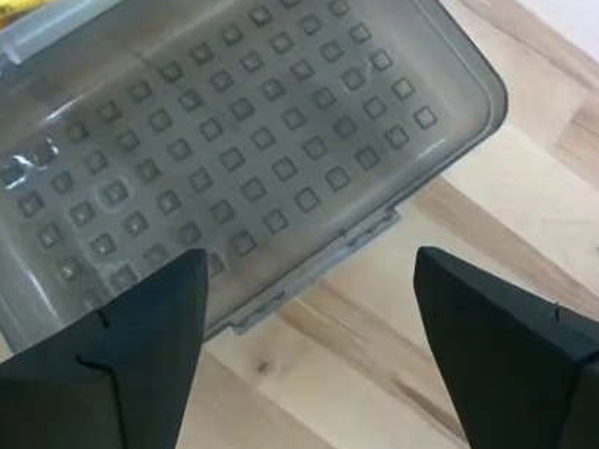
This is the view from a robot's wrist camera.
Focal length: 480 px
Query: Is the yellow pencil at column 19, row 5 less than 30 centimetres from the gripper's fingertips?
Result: Yes
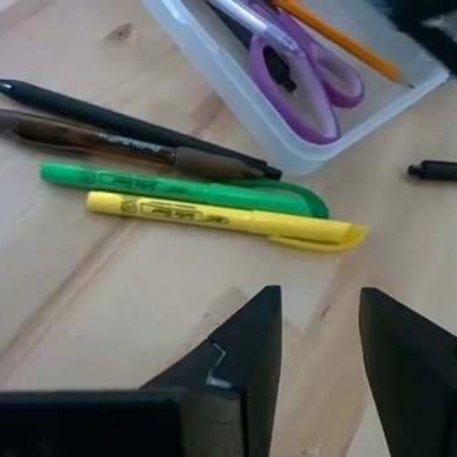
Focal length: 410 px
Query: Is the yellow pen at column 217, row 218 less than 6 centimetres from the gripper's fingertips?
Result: No
